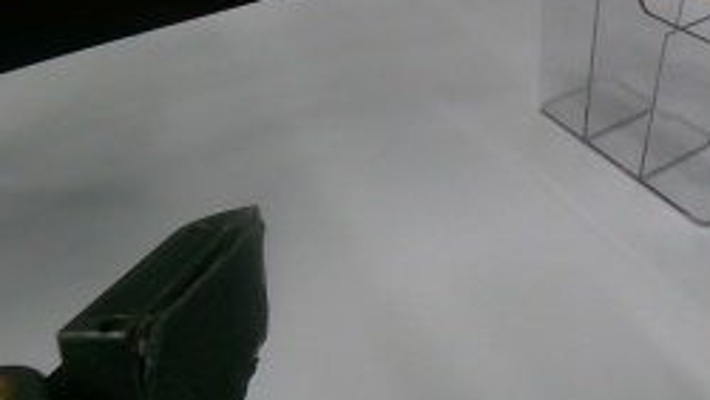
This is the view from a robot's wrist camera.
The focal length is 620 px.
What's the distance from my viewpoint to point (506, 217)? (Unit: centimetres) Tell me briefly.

Approximately 29.1 cm.

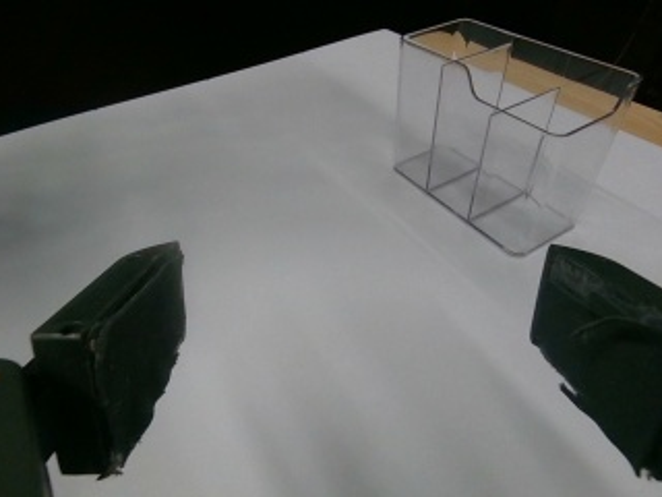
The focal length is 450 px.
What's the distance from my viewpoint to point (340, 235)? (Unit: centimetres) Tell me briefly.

Approximately 30.7 cm.

